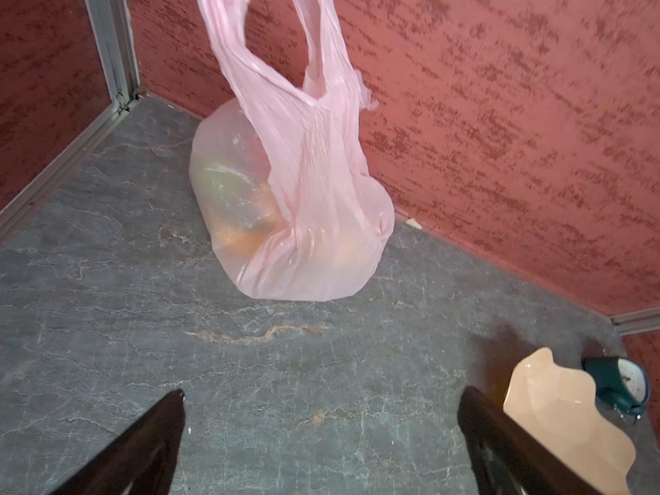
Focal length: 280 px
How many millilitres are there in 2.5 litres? 2500 millilitres
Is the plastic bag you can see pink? Yes, the plastic bag is a pale pink.
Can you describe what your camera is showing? A pale pink plastic bag with something inside stands on a grey marbled surface against a reddish wall, with a cream wavy-edged bowl and a small dark green object with a round face at the lower right.
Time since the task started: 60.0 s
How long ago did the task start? 60.0 seconds
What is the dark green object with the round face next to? The cream-coloured wavy-edged bowl
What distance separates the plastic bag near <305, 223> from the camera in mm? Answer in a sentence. Along the camera's viewing axis, the plastic bag near <305, 223> is 288 millimetres out.
